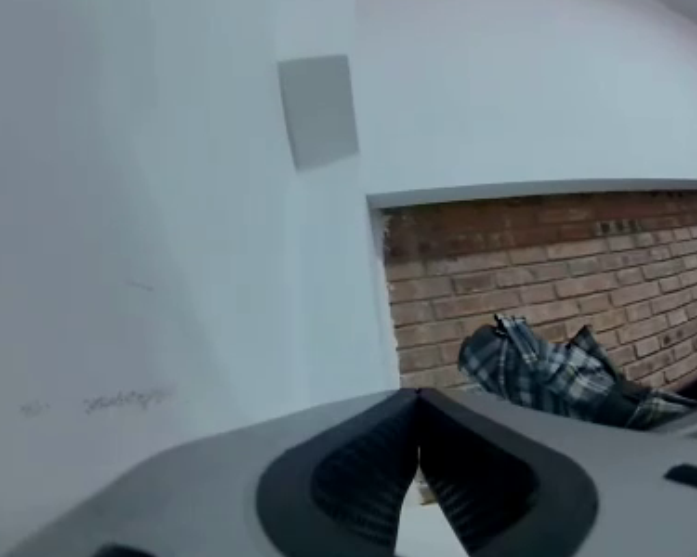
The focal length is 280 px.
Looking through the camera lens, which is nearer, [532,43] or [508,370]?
[508,370]

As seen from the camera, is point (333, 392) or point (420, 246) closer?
point (333, 392)

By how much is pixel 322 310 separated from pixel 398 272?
0.284 meters

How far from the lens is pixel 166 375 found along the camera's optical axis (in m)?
0.220

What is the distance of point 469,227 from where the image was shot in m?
0.738

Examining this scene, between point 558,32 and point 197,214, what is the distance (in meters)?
1.394

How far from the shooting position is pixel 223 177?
0.339 meters

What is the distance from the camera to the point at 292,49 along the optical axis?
49.3cm

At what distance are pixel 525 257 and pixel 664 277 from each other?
573 mm

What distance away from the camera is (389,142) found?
2.147 ft

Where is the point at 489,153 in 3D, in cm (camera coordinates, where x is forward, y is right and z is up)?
(60.8, 35.4, 32.5)

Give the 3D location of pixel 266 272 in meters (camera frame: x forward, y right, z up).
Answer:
(0.449, -0.130, 0.009)

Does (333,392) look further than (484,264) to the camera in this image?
No

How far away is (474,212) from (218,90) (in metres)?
0.697

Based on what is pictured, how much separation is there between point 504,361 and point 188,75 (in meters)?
0.414

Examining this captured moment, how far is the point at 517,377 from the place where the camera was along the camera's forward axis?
17.5cm

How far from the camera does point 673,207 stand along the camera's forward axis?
1.977 feet

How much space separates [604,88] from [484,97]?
21.14 inches

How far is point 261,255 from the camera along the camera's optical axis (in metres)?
0.437

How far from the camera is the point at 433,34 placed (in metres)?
0.719

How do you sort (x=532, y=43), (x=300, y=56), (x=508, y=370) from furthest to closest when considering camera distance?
(x=532, y=43) → (x=300, y=56) → (x=508, y=370)

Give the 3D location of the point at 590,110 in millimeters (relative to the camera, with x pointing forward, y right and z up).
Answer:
(583, 756, 543)

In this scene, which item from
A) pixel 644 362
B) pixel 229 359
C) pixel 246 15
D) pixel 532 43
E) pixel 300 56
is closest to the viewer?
pixel 229 359
